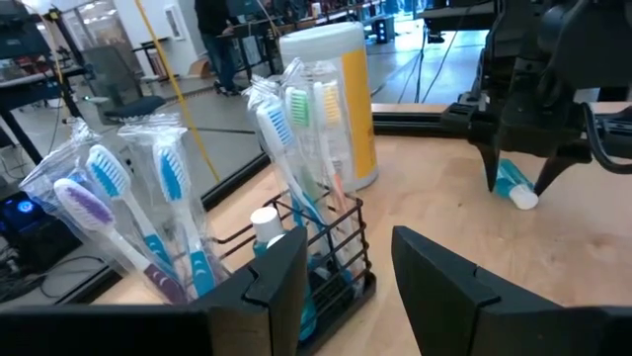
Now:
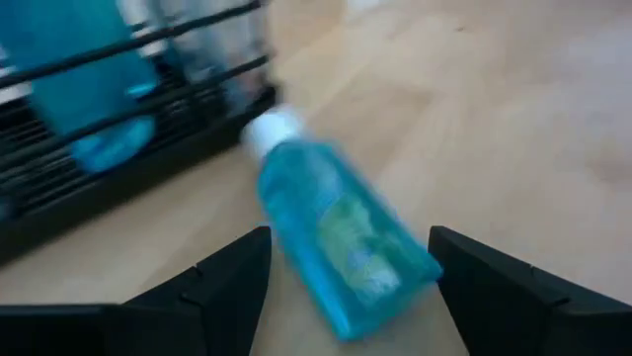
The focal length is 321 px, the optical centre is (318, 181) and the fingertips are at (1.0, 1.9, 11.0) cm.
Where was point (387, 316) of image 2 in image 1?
out of view
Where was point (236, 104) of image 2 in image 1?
[356, 289]
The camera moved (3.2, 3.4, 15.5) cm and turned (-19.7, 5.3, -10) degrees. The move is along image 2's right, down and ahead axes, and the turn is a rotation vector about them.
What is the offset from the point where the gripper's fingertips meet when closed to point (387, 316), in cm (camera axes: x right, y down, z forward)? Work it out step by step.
Match in image 1: out of view, so can't triangulate
Estimated depth ≈ 9.0 cm
Right of the camera = (x - centre x) · depth / focal length = (387 - 318) · 9.0 / 321 = 1.9 cm
Down from the camera = (y - centre y) · depth / focal length = (316 - 181) · 9.0 / 321 = 3.8 cm
From the fingertips = (right, down, depth) - fingertips = (1.9, 3.8, 9.0) - (1.0, 1.9, 11.0) = (0.9, 1.9, -2.0) cm
If I closed now, would that point be between the fingertips? maybe
